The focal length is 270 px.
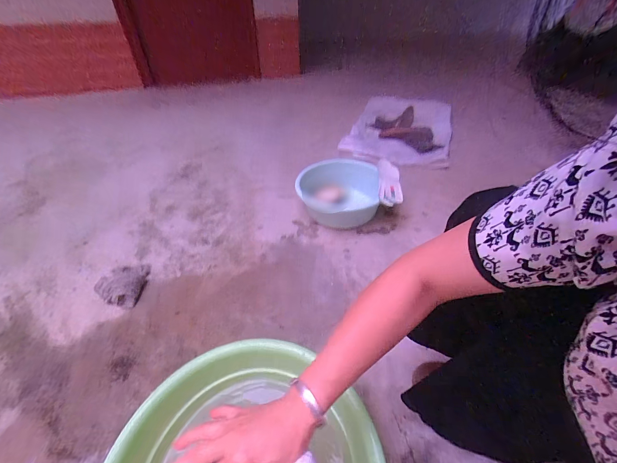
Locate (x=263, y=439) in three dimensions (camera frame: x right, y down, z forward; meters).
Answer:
(-0.043, 0.200, 0.263)

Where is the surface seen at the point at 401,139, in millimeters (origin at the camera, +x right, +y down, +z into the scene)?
(483, -477, 1415)

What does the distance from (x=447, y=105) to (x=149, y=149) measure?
1.832m

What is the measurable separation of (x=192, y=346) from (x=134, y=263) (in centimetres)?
37.3

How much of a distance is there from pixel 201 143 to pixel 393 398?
5.010ft

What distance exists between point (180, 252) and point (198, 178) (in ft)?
1.510

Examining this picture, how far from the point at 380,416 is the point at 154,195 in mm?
1071

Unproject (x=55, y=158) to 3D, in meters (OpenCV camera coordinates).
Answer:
(-1.278, -0.367, 1.374)

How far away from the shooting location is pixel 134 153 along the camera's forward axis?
1.553 m

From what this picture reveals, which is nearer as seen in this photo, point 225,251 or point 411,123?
point 225,251

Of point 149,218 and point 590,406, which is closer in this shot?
point 590,406

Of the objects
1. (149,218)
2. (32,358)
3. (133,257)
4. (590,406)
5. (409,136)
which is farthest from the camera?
(409,136)

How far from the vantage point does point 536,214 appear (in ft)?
0.646

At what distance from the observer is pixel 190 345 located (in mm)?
628

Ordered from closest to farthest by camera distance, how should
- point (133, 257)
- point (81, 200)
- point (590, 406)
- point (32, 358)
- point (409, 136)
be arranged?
point (590, 406) < point (32, 358) < point (133, 257) < point (81, 200) < point (409, 136)

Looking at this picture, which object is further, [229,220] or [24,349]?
[229,220]

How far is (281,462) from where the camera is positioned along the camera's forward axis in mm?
257

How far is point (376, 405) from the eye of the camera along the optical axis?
0.516 metres

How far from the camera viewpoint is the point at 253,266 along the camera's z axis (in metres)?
0.808

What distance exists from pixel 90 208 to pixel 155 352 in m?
0.738

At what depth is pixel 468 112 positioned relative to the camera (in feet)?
5.146

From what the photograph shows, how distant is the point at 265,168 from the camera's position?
1.744 meters

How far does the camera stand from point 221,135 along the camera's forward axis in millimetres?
1509
